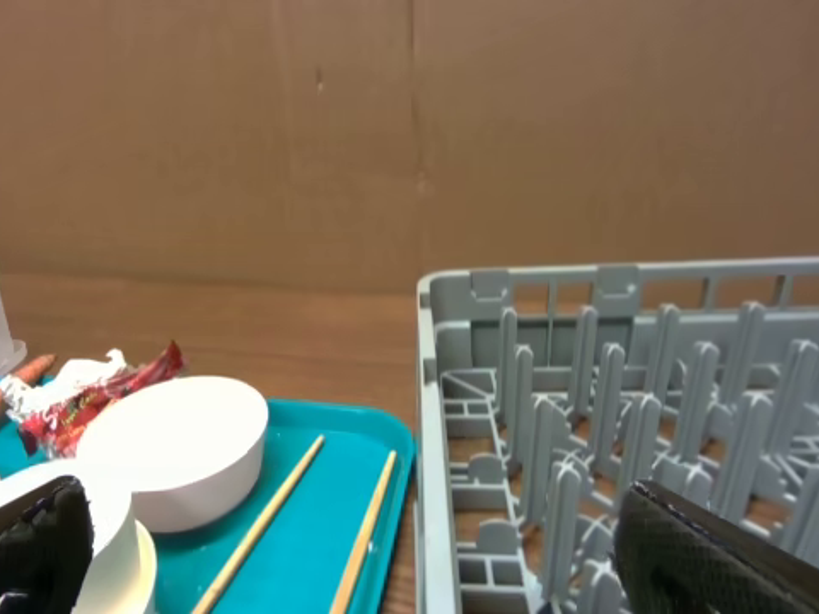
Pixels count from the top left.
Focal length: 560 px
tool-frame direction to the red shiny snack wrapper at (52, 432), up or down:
down
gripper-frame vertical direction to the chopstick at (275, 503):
down
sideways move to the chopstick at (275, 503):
2.0 in to the left
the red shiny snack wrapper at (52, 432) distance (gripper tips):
14.7 in
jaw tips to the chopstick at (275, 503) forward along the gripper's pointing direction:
7.7 in
